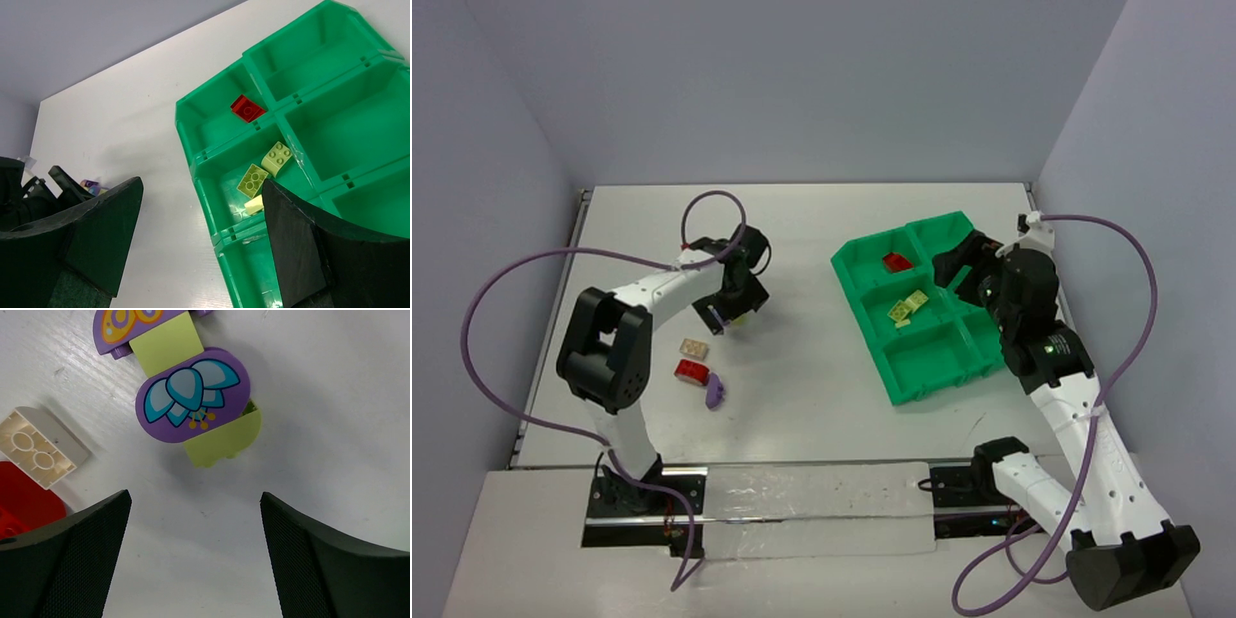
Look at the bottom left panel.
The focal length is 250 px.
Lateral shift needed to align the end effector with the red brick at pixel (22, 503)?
11.6 cm to the left
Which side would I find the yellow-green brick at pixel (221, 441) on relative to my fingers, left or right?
right
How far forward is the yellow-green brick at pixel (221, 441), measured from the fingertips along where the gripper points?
1.9 cm
